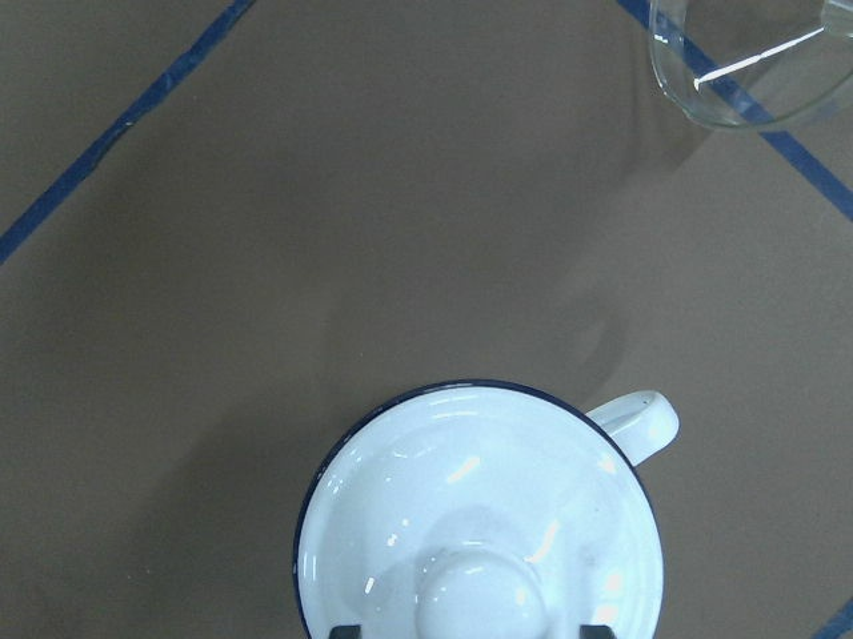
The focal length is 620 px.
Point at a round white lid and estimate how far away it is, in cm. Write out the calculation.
Position in the image: (480, 513)
Endpoints: (301, 509), (652, 509)
Apparent span = 652 − 301 = 351 px
Real span ≈ 10.2 cm
Depth = focal length × real span / apparent span = 620 × 10.2 / 351 = 18.0 cm
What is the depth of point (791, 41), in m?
0.283
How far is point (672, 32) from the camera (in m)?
0.287
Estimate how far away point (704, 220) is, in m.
0.283
